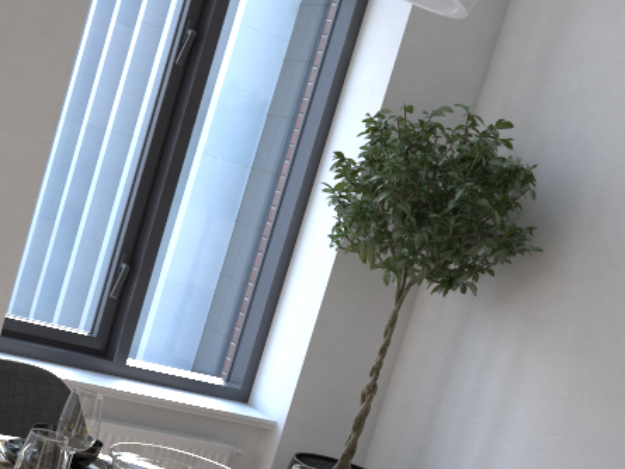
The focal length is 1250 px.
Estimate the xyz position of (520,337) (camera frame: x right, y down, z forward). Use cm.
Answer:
(78, 39, 480)

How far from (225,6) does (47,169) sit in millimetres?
977

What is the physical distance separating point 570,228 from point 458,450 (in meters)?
0.96

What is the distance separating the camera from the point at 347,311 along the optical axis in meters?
5.25

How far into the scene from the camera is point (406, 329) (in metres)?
5.41

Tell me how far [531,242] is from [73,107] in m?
1.88

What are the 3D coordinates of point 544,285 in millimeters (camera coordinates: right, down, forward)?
(860, 197, 4771)

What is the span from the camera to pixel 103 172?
511 centimetres

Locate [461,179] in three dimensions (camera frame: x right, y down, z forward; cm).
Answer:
(52, -19, 449)

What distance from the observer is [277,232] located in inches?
217

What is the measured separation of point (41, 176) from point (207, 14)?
1.09 m

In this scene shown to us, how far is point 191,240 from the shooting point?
536 cm

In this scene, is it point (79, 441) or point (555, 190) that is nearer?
point (79, 441)

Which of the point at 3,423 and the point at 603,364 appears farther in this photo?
the point at 603,364

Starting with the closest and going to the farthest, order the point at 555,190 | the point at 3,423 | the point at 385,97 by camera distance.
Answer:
the point at 3,423 < the point at 555,190 < the point at 385,97

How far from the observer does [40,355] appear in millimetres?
4957

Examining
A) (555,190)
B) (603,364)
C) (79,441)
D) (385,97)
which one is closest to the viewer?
(79,441)

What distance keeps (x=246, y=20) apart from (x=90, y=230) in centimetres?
110

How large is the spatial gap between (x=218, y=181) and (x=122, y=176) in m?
0.44

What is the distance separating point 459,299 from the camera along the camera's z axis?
5.16 metres

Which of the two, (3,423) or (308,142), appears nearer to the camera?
(3,423)

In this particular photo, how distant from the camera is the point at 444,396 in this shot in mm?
5082

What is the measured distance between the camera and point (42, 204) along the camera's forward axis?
500 centimetres
